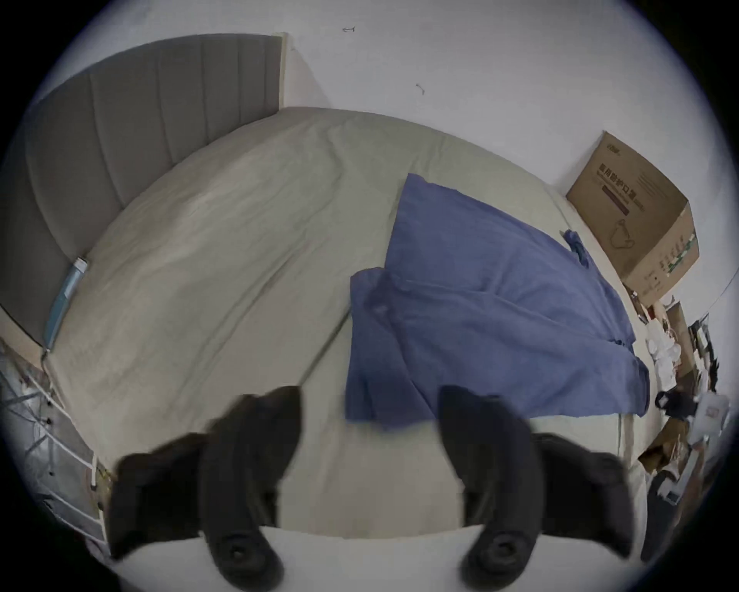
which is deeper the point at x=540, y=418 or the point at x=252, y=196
The point at x=252, y=196.

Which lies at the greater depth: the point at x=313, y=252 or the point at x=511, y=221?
The point at x=511, y=221.

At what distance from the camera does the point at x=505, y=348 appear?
0.200 metres.

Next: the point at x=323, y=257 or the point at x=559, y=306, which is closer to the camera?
The point at x=323, y=257.

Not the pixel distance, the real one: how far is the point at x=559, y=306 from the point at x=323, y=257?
0.348 metres.

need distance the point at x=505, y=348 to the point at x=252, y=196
0.373 metres.

